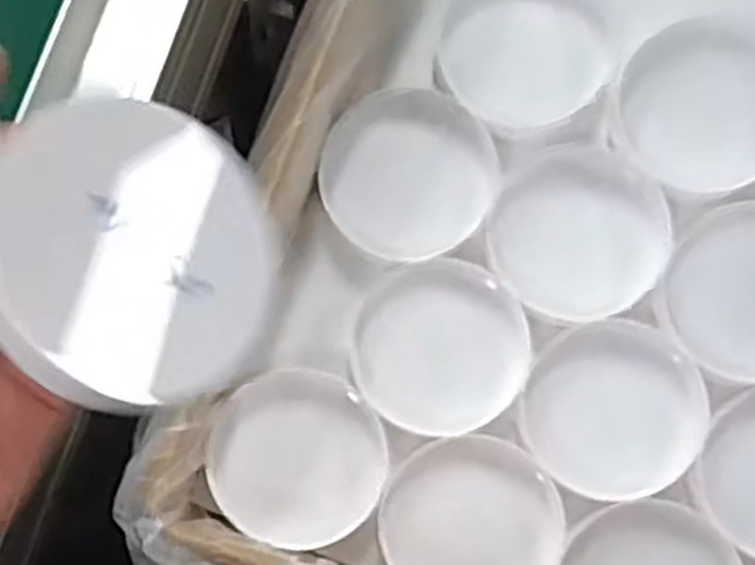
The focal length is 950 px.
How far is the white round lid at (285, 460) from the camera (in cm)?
41.8
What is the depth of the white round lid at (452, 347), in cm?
42.2
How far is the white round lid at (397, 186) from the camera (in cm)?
42.7
